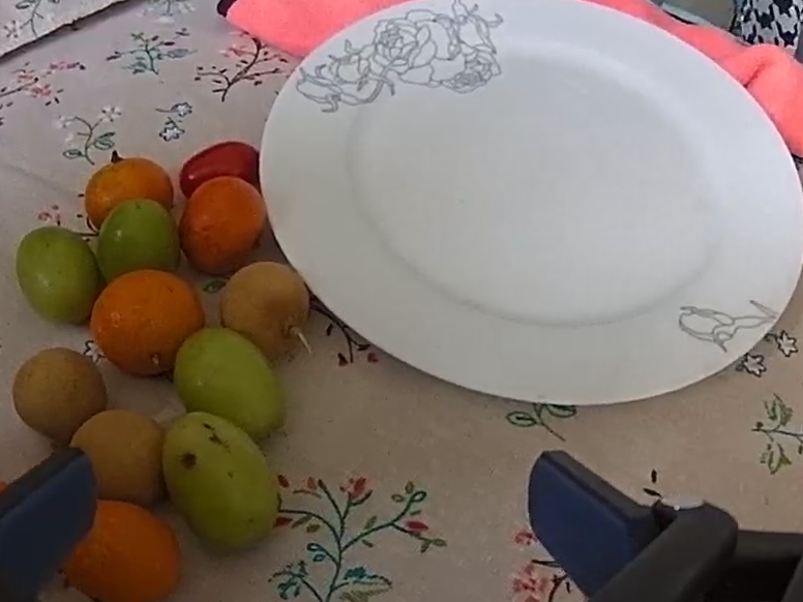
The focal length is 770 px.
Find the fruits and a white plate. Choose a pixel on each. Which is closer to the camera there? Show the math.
Fruits: at (159, 329), depth ~ 22.2 cm
White plate: at (532, 215), depth ~ 26.5 cm
Compare the depths: 22.2 < 26.5
Answer: fruits
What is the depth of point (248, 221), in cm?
24.8
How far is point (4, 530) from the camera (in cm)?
9.8
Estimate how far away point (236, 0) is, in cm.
34.6
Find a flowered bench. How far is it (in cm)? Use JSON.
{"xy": [445, 462], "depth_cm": 21.2}
